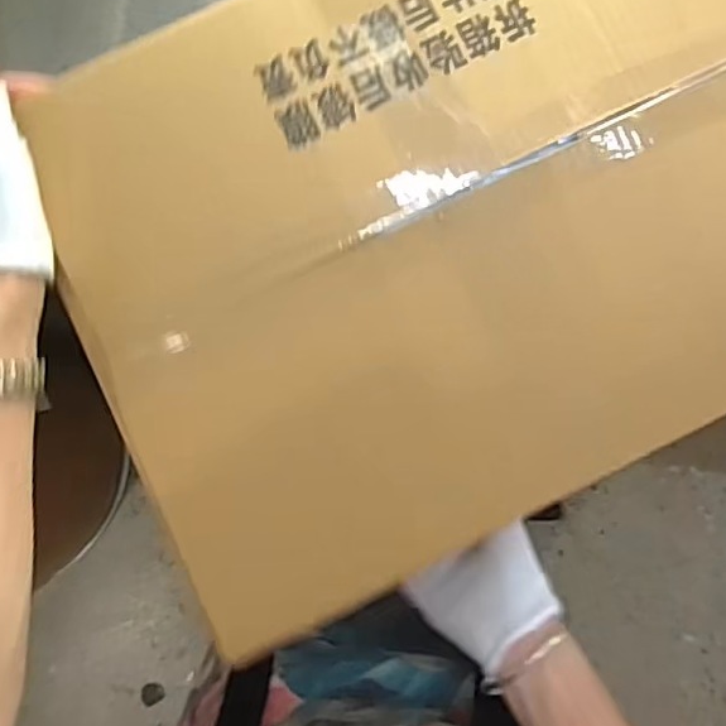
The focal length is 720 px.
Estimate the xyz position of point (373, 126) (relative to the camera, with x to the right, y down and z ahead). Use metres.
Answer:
(0.005, -0.128, 0.358)

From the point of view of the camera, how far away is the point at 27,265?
35.6 centimetres

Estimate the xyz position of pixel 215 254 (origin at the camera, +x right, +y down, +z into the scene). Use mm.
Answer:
(-76, -62, 366)

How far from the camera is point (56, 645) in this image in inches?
51.19

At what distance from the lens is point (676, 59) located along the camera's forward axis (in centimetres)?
35.4

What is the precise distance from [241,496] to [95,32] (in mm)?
477

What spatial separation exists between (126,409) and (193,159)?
0.14 m

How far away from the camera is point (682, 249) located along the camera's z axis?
37.5cm

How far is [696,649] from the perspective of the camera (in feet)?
4.30

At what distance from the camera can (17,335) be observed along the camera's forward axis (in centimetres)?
36.0

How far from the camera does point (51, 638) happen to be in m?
1.29

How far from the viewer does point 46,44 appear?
60.9cm

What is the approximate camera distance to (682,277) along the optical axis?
37.9 cm

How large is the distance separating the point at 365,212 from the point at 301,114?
0.208ft

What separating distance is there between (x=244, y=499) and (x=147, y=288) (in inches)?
4.63

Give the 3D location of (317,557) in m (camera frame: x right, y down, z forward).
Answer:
(-0.023, 0.089, 0.389)
